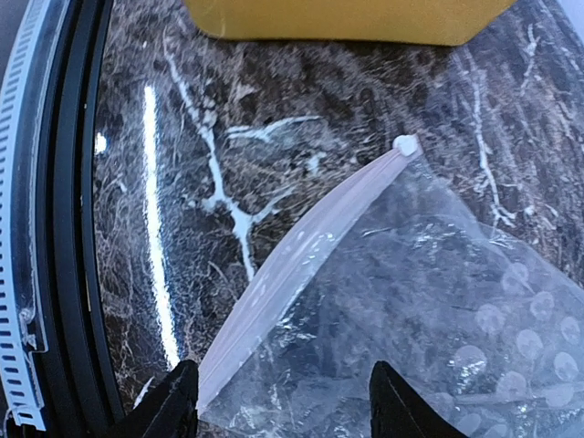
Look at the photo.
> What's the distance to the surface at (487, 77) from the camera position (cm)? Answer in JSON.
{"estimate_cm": 25.6}
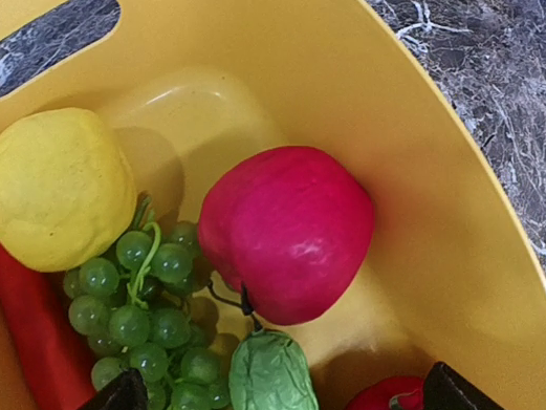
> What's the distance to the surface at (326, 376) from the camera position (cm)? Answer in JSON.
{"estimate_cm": 18.3}
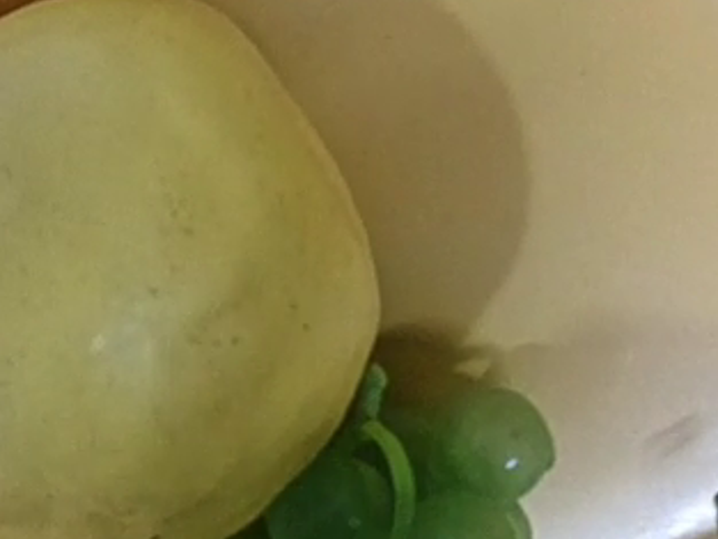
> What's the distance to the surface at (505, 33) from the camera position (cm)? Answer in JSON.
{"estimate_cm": 12.0}
